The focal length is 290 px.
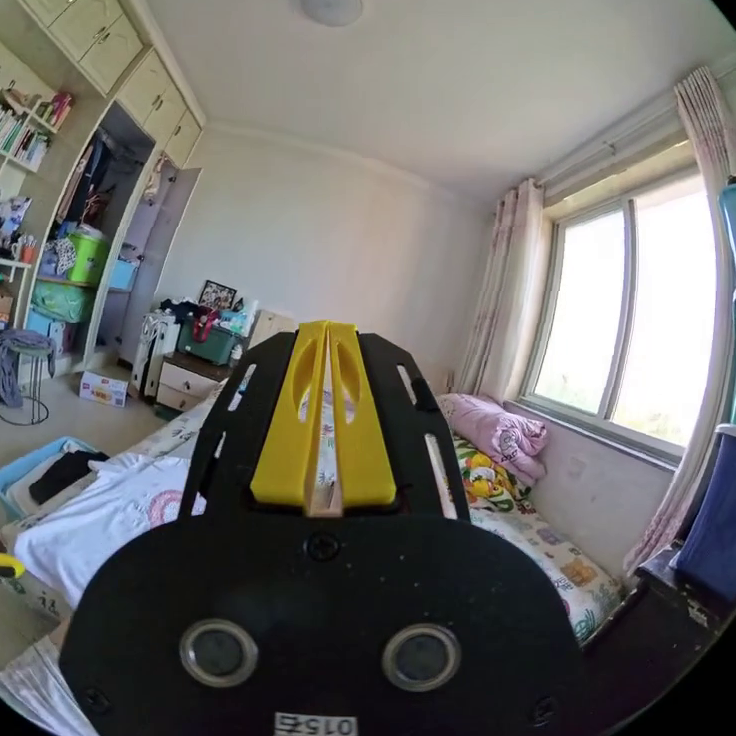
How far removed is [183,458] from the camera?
140.9 cm

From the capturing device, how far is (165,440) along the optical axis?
1.547 metres

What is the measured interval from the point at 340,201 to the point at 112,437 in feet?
14.189

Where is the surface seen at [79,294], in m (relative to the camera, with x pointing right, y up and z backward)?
(-3.664, 0.838, -2.376)

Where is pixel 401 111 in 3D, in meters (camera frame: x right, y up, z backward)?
(0.531, 3.134, -2.665)

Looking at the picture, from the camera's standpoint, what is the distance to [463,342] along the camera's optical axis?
14.535ft

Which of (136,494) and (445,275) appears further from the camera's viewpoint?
(445,275)

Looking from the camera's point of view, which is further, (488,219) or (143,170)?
(488,219)

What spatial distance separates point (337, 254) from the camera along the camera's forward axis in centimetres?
396.6

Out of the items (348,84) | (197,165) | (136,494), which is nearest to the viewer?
(136,494)

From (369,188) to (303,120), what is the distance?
147.5 cm

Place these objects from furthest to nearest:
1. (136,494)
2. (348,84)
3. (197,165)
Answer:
(197,165) → (348,84) → (136,494)

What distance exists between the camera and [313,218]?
3834 mm

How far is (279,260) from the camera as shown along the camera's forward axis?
151.19 inches

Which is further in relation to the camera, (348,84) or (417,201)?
(417,201)

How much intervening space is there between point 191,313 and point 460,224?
4.316m

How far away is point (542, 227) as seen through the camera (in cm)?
314.6

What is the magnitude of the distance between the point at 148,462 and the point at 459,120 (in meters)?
4.387

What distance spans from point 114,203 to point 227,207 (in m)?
1.742

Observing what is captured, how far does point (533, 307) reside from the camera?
10.647 feet

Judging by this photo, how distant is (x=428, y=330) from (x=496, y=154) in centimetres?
270.7

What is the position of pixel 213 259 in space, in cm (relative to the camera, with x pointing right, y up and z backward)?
(-229.3, 159.5, -366.1)

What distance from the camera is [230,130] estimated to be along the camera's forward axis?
3361 mm
